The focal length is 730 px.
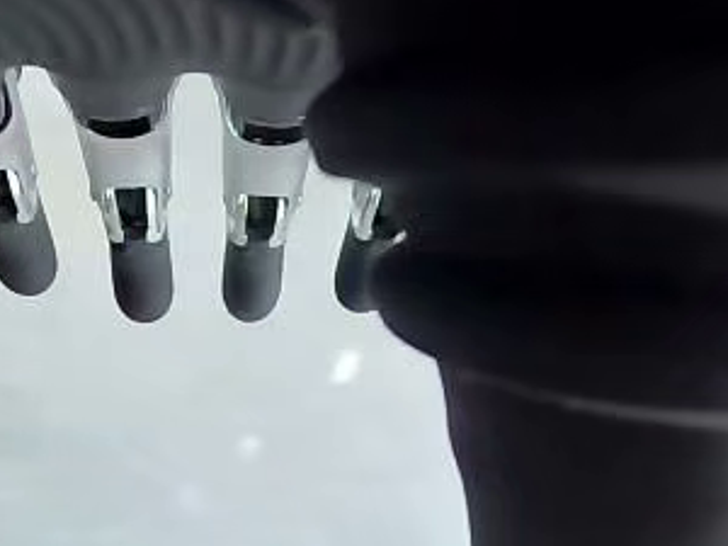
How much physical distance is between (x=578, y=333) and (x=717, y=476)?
14mm

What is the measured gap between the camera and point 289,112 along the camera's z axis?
9.8 cm

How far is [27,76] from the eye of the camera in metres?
0.177

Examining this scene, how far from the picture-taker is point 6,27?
7.7 centimetres

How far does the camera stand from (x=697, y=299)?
0.049 metres

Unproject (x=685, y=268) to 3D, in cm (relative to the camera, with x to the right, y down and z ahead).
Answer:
(2.0, 0.0, 4.9)

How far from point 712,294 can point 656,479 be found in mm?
13

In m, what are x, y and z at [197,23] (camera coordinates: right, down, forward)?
(-0.016, -0.023, 0.074)

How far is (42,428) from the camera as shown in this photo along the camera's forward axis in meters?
0.142

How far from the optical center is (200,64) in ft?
0.276

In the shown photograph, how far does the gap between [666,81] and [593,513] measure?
0.030 metres

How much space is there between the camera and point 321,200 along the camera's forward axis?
19.8 centimetres

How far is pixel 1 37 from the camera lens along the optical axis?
7.9 cm

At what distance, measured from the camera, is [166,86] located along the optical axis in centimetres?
9.7

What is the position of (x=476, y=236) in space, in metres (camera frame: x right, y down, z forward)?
(0.008, -0.002, 0.055)
